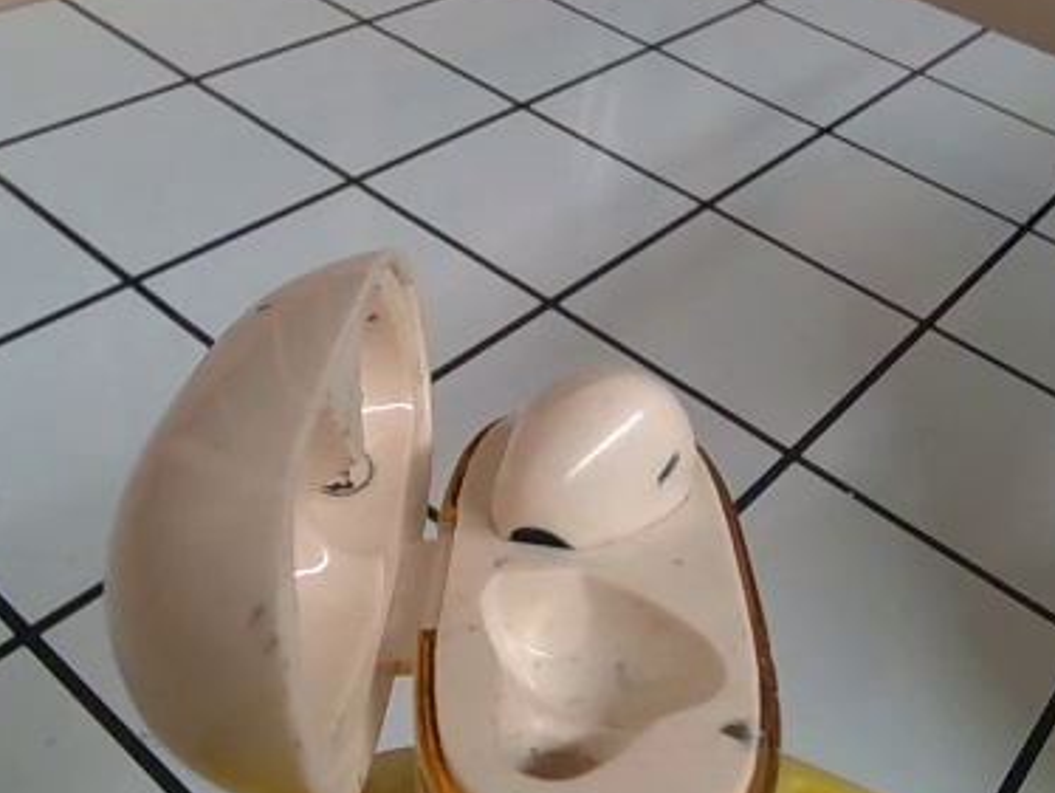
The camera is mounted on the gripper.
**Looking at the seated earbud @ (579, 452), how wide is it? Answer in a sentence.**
The estimated width of the seated earbud @ (579, 452) is 1.4cm.

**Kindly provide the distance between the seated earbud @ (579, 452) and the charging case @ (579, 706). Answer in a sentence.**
The real-world distance between the seated earbud @ (579, 452) and the charging case @ (579, 706) is approximately 1.8cm.

